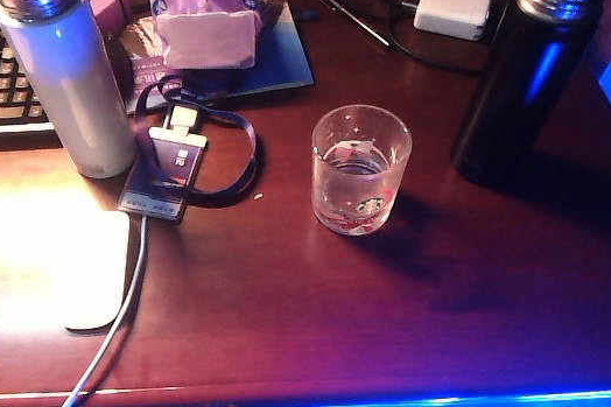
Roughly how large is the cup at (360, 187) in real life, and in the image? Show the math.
True size ≈ 11.4 cm
Edges: (360, 235), (362, 105)
Apparent size = √((362 - 360)² + (235 - 105)²) = 130 px
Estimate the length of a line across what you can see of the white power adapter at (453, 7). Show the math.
True size ≈ 7.7 cm
Edges: (420, 0), (487, 14)
Apparent size = √((487 - 420)² + (14 - 0)²) = 68 px
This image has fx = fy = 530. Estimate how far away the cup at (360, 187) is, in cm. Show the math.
Depth = focal length × true size / apparent size = 530 × 11.4 / 130 = 46.5 cm
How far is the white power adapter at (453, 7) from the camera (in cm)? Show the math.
Depth = focal length × true size / apparent size = 530 × 7.7 / 68 = 60.0 cm
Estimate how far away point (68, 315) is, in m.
0.438
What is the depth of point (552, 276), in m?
0.452
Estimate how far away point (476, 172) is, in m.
0.496
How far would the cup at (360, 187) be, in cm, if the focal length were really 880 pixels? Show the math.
Depth = focal length × true size / apparent size = 880 × 11.4 / 130 = 77.2 cm
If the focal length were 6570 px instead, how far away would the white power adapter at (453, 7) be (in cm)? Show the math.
Depth = focal length × true size / apparent size = 6570 × 7.7 / 68 = 744.0 cm
